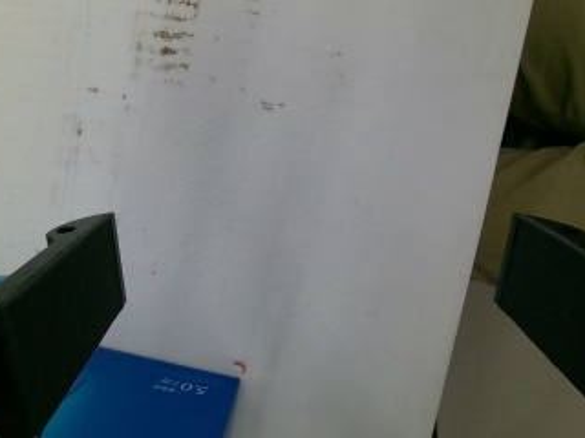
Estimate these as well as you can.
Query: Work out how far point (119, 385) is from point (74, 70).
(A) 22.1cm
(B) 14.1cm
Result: (A) 22.1cm
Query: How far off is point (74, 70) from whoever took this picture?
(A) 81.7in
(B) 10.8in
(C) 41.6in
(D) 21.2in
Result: (B) 10.8in
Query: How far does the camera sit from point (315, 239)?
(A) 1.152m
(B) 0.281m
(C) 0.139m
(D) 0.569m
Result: (B) 0.281m
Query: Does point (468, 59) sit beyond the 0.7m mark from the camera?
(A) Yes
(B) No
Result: (B) No
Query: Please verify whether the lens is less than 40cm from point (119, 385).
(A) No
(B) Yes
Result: (B) Yes
